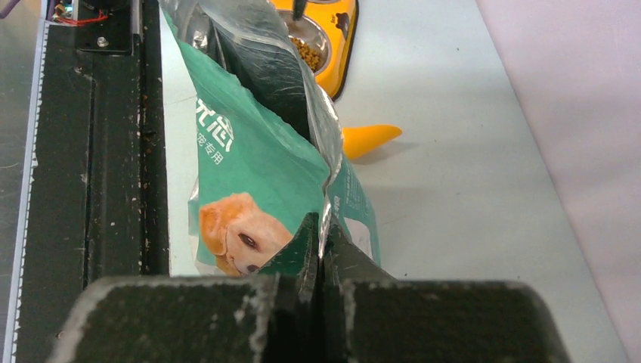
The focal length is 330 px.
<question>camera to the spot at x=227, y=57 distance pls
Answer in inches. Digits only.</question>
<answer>6.2</answer>
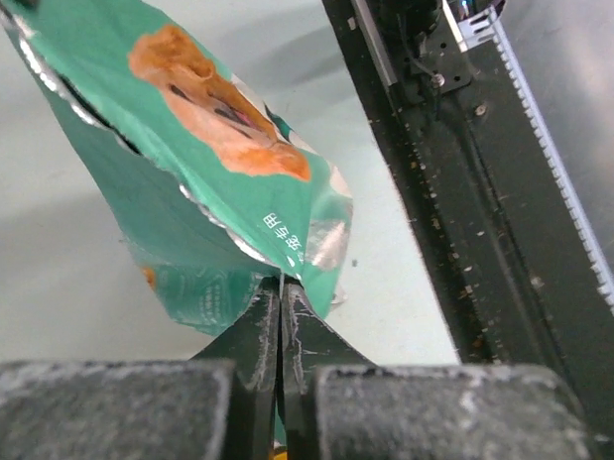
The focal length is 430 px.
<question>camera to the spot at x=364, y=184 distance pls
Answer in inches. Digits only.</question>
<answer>18.8</answer>
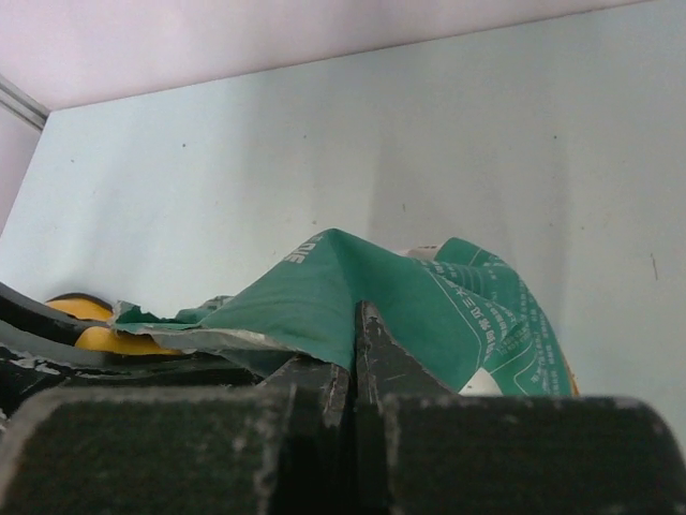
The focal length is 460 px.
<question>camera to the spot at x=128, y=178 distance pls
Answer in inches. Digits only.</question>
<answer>26.3</answer>
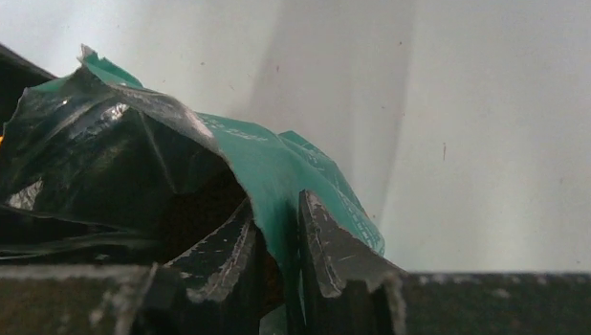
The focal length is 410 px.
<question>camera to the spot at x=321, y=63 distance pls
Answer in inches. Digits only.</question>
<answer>21.9</answer>
